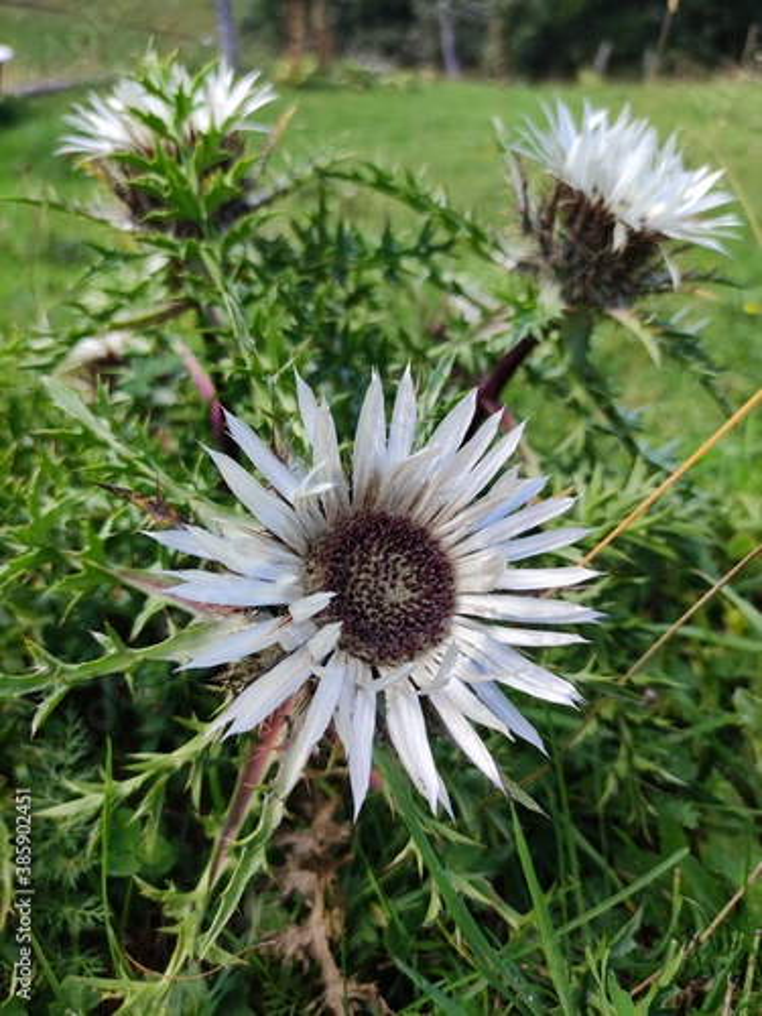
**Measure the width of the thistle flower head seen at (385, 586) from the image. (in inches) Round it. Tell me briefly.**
Roughly 3 inches.

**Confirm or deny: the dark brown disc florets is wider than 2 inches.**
no

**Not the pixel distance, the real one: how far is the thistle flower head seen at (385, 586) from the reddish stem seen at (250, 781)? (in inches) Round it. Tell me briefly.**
It's about 2 inches.

